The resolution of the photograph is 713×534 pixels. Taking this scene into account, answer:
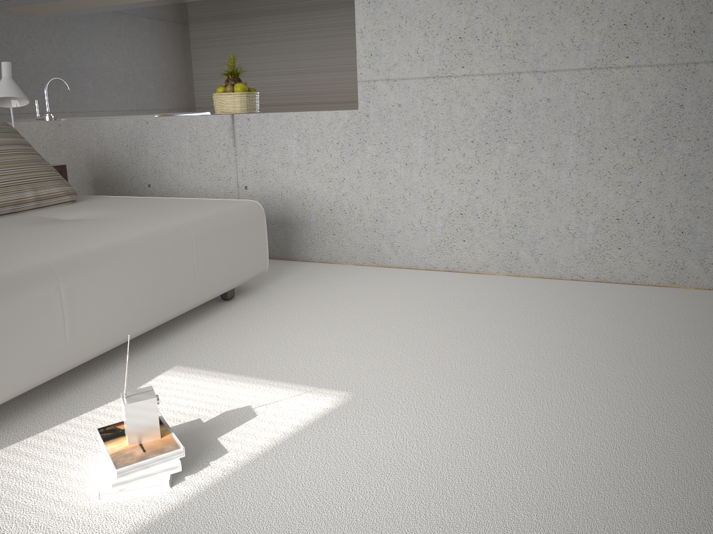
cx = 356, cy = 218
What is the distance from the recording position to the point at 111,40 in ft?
25.1

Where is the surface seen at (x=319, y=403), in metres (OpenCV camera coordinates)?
(-0.13, 0.66, 2.18)

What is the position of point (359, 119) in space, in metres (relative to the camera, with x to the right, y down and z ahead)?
(0.02, -0.62, 3.89)

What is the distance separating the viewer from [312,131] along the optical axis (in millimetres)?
4032

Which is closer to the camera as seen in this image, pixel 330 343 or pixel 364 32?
pixel 330 343

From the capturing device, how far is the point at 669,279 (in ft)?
11.0

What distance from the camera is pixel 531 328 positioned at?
282 centimetres

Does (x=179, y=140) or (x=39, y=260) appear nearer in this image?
(x=39, y=260)

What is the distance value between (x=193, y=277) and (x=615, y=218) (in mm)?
2282

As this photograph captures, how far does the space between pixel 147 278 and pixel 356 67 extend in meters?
6.00

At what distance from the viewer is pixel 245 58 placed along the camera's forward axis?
8767mm

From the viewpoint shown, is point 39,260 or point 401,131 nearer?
point 39,260

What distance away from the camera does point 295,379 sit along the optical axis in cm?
238

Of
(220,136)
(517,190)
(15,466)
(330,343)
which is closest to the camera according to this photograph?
(15,466)

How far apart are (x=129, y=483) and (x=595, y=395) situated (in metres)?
1.54

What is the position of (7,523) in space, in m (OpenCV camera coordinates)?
(-0.91, 0.79, 1.60)

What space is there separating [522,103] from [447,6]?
0.71 m

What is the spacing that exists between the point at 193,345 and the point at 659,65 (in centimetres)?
272

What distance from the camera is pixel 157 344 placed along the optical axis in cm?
280

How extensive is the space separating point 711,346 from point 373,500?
5.60ft

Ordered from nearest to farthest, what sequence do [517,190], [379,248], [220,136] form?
[517,190] → [379,248] → [220,136]

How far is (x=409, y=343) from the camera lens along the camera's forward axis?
270 cm

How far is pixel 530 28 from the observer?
3.41 meters
